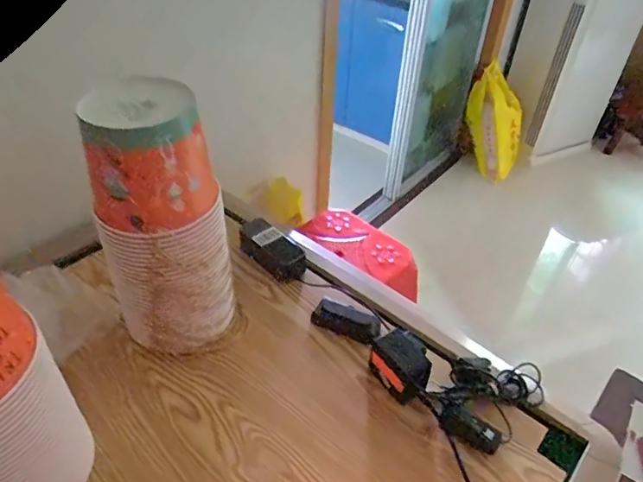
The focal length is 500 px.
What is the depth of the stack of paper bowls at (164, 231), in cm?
67.2
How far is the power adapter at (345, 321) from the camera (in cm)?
78.9
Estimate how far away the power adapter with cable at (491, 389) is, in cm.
69.9
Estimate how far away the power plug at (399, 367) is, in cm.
70.0
